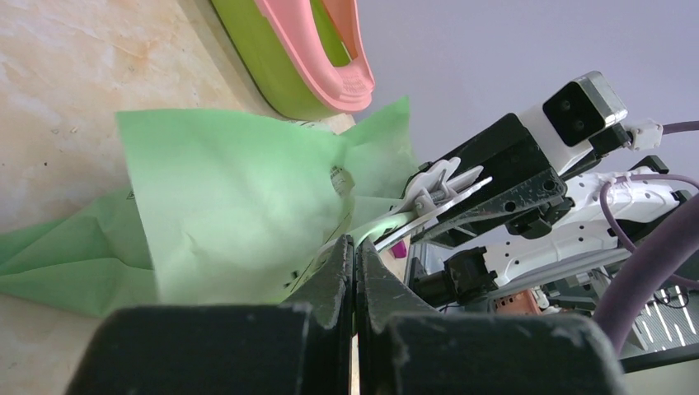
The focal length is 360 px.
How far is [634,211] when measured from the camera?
0.462 meters

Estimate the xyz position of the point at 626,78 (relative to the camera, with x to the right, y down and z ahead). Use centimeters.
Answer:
(57.5, -25.2, 74.6)

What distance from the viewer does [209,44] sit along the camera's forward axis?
0.421 meters

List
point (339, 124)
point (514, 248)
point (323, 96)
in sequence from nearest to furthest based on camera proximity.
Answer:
1. point (323, 96)
2. point (514, 248)
3. point (339, 124)

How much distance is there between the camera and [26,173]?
0.199 metres

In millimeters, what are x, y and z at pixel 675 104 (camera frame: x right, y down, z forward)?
(674, -195, 742)

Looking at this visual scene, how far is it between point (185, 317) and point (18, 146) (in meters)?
0.247

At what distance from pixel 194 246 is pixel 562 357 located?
5.56 inches

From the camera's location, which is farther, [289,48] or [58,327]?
[289,48]

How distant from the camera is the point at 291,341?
32 mm

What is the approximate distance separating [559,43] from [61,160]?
87.0cm

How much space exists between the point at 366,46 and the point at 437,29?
0.539ft

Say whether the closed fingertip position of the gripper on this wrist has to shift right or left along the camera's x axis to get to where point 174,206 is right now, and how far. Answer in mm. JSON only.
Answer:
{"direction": "left", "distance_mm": 71}

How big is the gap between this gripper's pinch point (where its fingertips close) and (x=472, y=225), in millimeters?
176

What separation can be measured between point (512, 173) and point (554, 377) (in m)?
0.279

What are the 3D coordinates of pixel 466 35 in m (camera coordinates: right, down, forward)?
(0.247, -0.358, 0.782)

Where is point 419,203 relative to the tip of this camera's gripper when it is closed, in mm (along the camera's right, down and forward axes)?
(38, -16, 63)

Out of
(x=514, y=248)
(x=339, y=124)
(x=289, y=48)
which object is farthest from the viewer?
(x=339, y=124)

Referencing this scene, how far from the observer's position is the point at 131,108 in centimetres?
28.2

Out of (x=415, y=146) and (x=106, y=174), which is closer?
(x=106, y=174)

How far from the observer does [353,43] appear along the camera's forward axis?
25.04 inches

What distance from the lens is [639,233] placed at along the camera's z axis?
19.77 inches

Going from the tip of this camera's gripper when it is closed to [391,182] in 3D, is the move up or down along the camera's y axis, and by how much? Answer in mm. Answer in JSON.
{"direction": "up", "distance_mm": 29}

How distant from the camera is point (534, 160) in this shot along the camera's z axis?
27.3cm

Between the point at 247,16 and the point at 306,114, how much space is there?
0.141 m

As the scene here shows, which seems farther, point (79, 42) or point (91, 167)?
point (79, 42)

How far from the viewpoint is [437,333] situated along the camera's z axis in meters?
0.032
